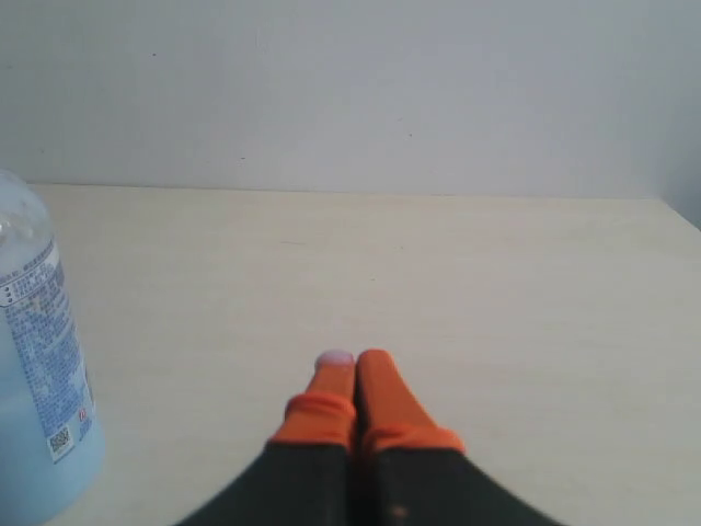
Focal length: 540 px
Work out how much farther pixel (147, 170) lies from the camera than pixel (385, 16) does. (in centimeters) Roughly is fine. Number only.
10
Depth estimate for pixel (269, 507), please. (in centimeters) Roughly is fine. Number only.
6
Can you measure pixel (290, 459) to pixel (119, 300) in centimeters? Roughly is fine. Number only.
46
Between pixel (290, 459) and pixel (573, 338), what's closest to the camera?
pixel (290, 459)
In this picture, how far from the camera is pixel (119, 300) in centimeters? Roughly is fine. Number only.
49
What depth would a depth sensor at the camera report for pixel (342, 279) in centimeters? Roughly is fine. Number only.
53
How distant is pixel (147, 170) from pixel (573, 338) in centimeters? Roughly is fine. Number only.
54
